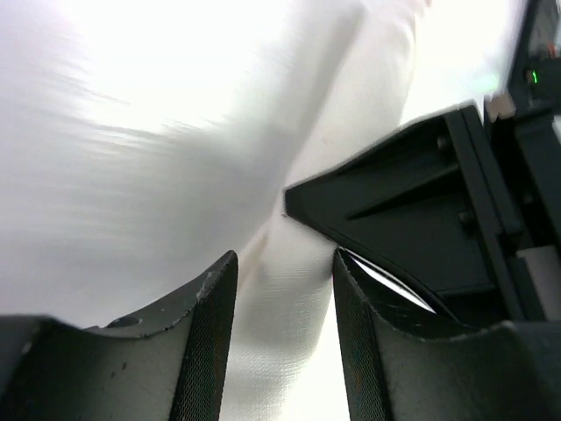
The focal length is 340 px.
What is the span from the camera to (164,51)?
12.6cm

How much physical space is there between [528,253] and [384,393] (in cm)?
6.5

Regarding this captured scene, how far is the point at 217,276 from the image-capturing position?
0.360 feet

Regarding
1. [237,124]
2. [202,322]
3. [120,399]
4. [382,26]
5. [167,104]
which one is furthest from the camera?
[382,26]

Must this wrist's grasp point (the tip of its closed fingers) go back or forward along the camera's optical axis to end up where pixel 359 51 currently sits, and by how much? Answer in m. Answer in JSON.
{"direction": "forward", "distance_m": 0.042}

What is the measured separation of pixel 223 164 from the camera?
0.15 metres

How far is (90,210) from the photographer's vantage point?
0.12 metres

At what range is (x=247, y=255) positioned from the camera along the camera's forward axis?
16.4 cm

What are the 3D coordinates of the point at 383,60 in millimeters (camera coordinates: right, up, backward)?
(57, 88, -199)

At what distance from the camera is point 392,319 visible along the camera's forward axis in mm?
77

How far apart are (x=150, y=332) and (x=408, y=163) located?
0.11 meters

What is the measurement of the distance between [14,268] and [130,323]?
0.207 ft

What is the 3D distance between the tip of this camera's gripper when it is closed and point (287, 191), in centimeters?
3.1

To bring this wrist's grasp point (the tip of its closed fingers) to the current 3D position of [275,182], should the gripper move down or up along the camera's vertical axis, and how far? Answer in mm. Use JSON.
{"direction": "up", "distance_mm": 33}

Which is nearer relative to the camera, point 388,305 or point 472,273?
point 388,305

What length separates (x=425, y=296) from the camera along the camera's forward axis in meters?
0.11

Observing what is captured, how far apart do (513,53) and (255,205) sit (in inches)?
12.64

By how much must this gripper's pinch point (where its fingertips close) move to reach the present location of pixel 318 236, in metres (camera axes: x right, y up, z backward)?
(0.017, 0.007, -0.008)

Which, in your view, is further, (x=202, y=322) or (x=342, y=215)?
(x=342, y=215)

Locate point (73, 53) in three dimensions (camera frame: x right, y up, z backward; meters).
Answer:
(-0.068, 0.051, -0.108)

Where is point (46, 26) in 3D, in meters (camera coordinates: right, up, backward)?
(-0.072, 0.056, -0.103)

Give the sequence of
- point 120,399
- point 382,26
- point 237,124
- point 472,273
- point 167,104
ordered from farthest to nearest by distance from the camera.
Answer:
point 382,26 > point 237,124 > point 167,104 > point 472,273 > point 120,399

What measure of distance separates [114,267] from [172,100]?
67mm

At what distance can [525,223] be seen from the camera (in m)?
0.10

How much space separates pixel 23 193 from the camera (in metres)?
0.11

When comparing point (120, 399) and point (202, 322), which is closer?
point (120, 399)

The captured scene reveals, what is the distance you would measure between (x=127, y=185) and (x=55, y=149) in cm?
2.5
